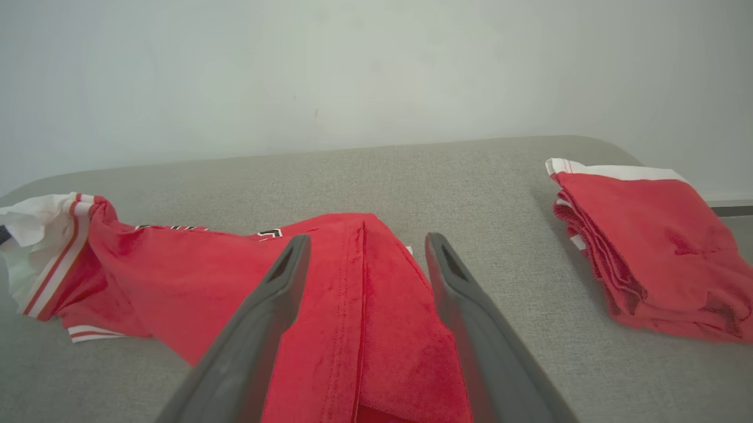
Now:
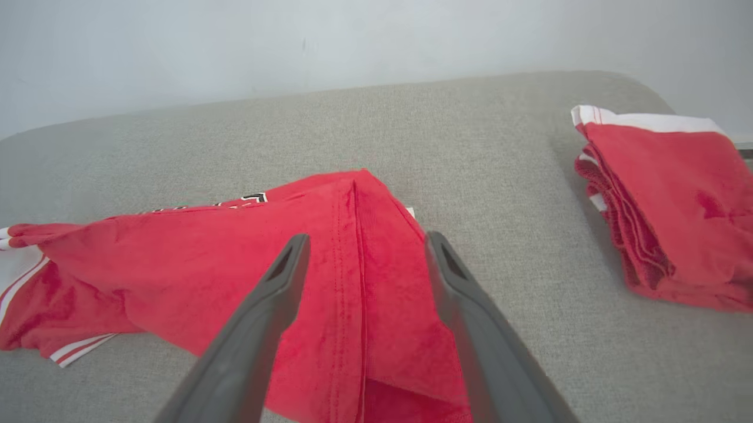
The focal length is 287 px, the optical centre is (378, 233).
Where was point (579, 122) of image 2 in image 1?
[552, 172]
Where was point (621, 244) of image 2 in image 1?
[600, 277]
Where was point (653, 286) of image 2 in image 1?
[632, 312]
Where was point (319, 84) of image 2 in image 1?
[327, 145]
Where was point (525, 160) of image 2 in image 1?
[509, 206]
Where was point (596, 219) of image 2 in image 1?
[577, 257]
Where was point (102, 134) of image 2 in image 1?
[129, 179]
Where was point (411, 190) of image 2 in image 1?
[407, 230]
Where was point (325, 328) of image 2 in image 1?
[323, 349]
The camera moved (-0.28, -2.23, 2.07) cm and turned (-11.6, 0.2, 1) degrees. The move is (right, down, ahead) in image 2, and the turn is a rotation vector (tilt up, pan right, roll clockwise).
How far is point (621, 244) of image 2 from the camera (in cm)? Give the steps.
Same point in image 1: (600, 277)
Lens distortion: small
Without the rotation = (600, 277) rotated by (11.6, -0.2, -1) degrees = (597, 215)
Parallax in y = 215 - 244 = -29 px
Pixels from centre = 215 - 233 = -18 px
Depth = (focal length * move down - pixels from centre * move ahead) / parallax = (287 * (-2.23) - (-18) * 2.07) / (-29) = (-640.01 - (-37.26)) / (-29) = -602.75 / (-29) = 20.8 cm
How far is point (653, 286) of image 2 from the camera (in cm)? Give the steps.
Same point in image 1: (632, 312)
Lens distortion: too large to triangulate
Depth ~ 18.0 cm
